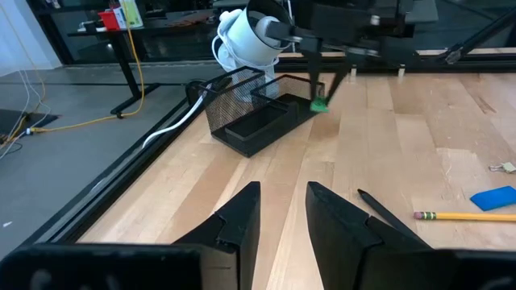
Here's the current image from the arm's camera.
In gripper coordinates, the offset from the fingertips to the blue block at column 498, row 197 is twenty-six centimetres right, ten centimetres down and sixteen centimetres forward.
The forward distance from the fingertips along the approach axis to the black organizer at column 256, row 109 is forty centimetres.
Lining my fingers up with the black organizer at column 256, row 109 takes a sideways move of two centimetres left.
